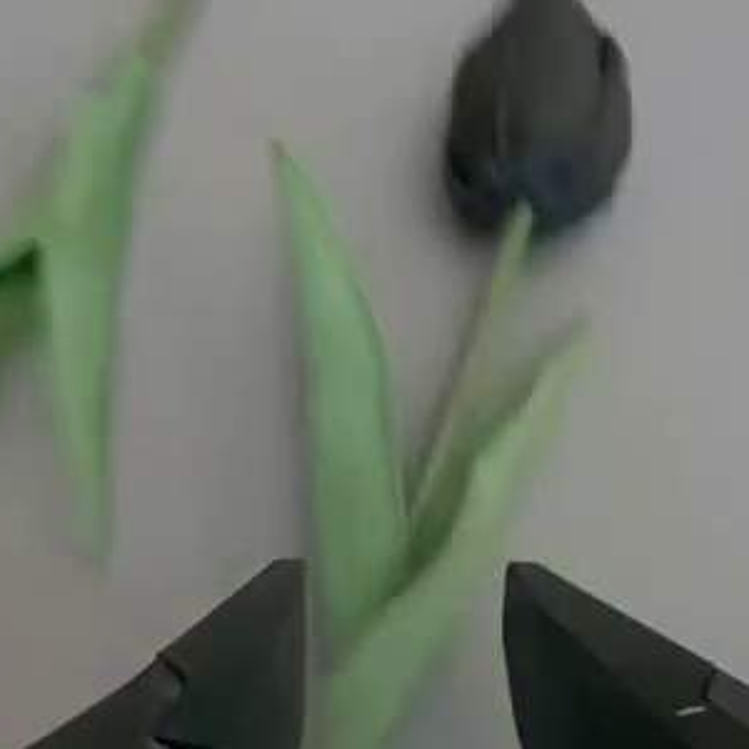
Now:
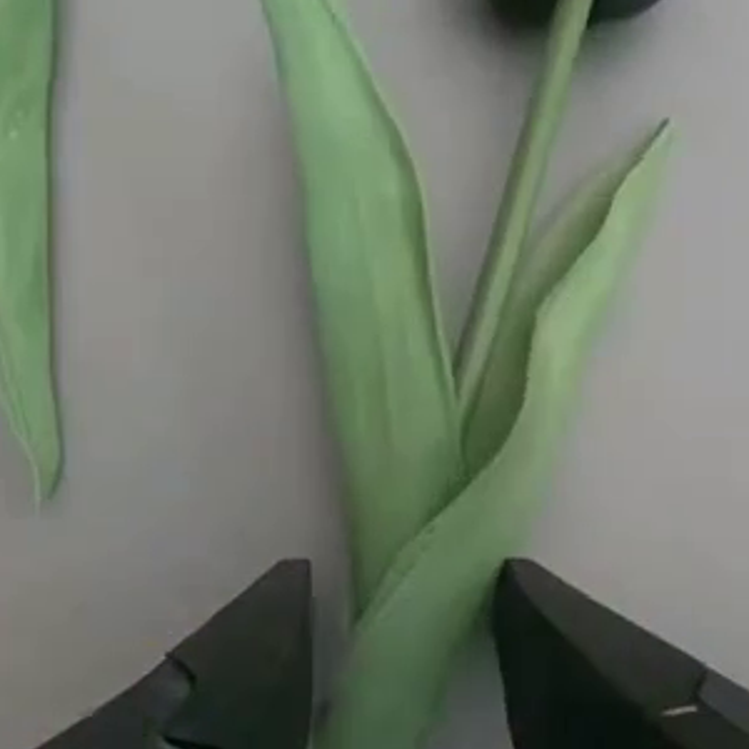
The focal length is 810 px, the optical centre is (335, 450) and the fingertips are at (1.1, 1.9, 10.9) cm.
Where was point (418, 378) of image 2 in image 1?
[378, 508]
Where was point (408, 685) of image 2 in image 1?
[365, 731]
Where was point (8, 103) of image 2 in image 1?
[86, 264]
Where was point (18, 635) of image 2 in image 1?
[71, 665]
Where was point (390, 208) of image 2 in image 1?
[366, 381]
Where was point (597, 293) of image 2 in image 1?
[521, 448]
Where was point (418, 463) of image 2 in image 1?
[374, 569]
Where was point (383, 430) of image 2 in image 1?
[349, 545]
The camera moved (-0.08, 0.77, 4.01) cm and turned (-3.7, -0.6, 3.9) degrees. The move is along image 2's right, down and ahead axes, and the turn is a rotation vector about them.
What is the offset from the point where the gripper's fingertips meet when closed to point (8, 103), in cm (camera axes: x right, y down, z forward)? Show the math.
Match in image 1: (86, 264)
Lens distortion: small
Corrected for the turn = (86, 264) rotated by (3.7, 0.6, -3.9) degrees = (77, 226)
Shift in y = 226 - 103 = 123 px
Pixels from centre = 226 - 450 = -224 px
Depth = (focal length * move down - pixels from centre * move ahead) / shift = (810 * 0.77 - (-224) * 4.01) / 123 = (623.7 - (-898.24)) / 123 = 1521.94 / 123 = 12.4 cm
Right of the camera = (x - centre x) * depth / focal length = (8 - 335) * 12.4 / 810 = -5.0 cm
Down from the camera = (y - centre y) * depth / focal length = (103 - 450) * 12.4 / 810 = -5.3 cm
Offset = (right, down, depth) - fingertips = (-5.0, -5.3, 12.4) - (1.1, 1.9, 10.9) = (-6.1, -7.2, 1.5) cm
If I closed now, would that point be between the fingertips? no
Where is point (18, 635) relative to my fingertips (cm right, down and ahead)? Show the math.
Match in image 1: (71, 665)
Lens distortion: small
Corrected for the turn = (71, 665) rotated by (3.7, 0.6, -3.9) degrees = (98, 626)
Shift in x = 98 - 18 = 80 px
Pixels from centre = 98 - 335 = -237 px
Depth = (focal length * move right - pixels from centre * move ahead) / shift = (810 * (-0.08) - (-237) * 4.01) / 80 = (-64.8 - (-950.37)) / 80 = 885.57 / 80 = 11.1 cm
Right of the camera = (x - centre x) * depth / focal length = (18 - 335) * 11.1 / 810 = -4.3 cm
Down from the camera = (y - centre y) * depth / focal length = (635 - 450) * 11.1 / 810 = 2.5 cm
Offset = (right, down, depth) - fingertips = (-4.3, 2.5, 11.1) - (1.1, 1.9, 10.9) = (-5.4, 0.6, 0.2) cm
If I closed now, would that point be between the fingertips? no
